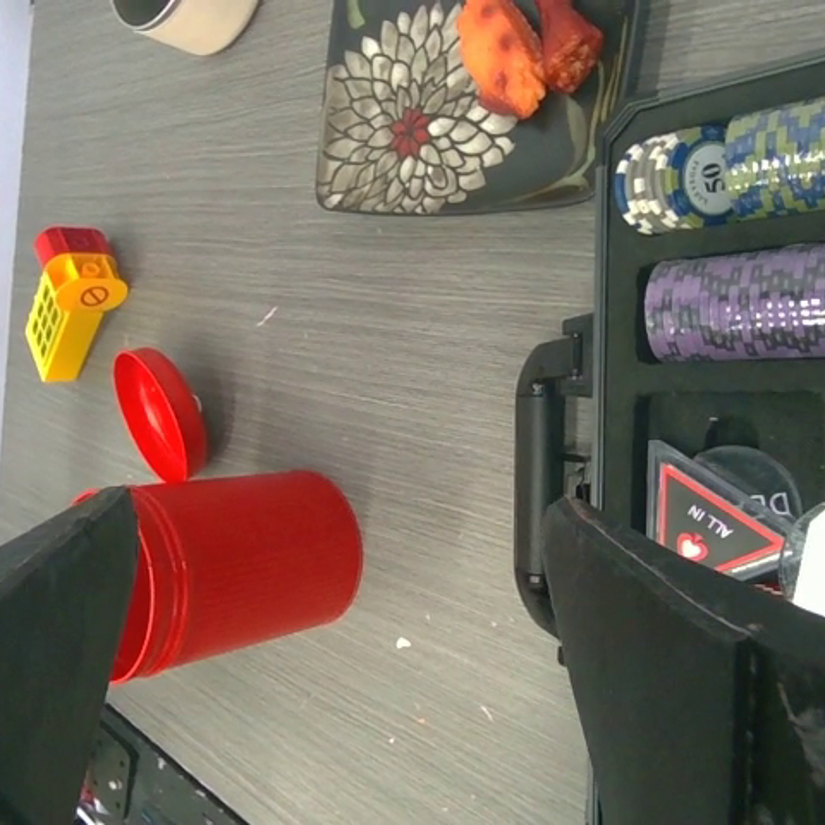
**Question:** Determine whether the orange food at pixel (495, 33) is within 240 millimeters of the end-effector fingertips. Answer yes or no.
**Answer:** No.

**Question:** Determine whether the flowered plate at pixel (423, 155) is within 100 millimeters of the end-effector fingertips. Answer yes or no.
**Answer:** No.

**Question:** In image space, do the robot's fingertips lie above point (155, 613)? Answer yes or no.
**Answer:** Yes.

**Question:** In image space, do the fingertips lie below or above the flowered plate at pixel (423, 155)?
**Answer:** Below.

